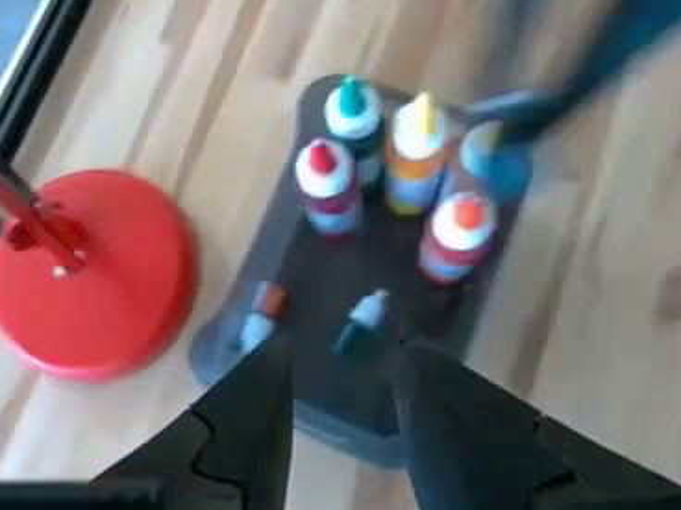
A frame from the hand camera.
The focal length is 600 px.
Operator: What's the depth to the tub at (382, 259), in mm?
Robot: About 404 mm.
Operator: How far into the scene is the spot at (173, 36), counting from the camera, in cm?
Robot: About 46.2 cm.
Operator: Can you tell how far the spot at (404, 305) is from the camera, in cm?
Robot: About 39.5 cm.
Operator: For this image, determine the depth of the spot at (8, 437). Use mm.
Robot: About 391 mm.
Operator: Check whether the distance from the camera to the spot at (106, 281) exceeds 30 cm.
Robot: Yes.
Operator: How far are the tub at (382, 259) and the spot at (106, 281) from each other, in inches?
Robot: About 7.2 in.
